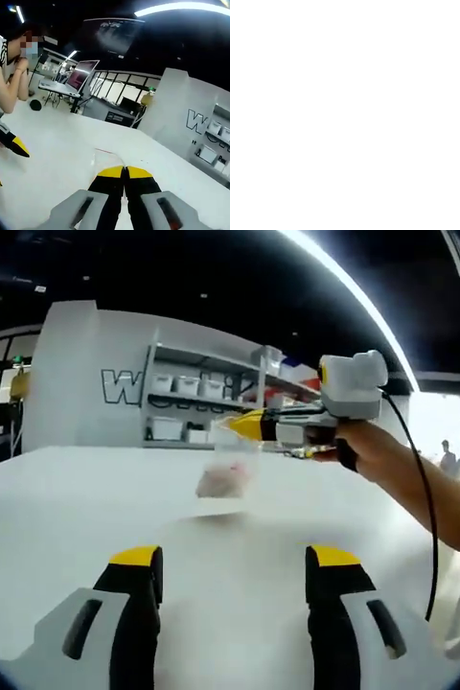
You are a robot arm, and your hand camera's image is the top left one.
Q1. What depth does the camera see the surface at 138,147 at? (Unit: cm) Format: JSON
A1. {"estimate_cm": 58.5}

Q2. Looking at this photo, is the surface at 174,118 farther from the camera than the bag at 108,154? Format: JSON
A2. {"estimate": true}

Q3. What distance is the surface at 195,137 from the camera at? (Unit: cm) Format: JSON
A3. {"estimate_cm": 184.0}

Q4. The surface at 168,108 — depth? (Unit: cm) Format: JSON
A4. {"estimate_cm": 248.1}

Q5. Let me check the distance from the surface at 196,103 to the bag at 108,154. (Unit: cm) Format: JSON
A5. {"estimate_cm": 269.2}

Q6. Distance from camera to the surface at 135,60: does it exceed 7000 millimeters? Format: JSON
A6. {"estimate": false}

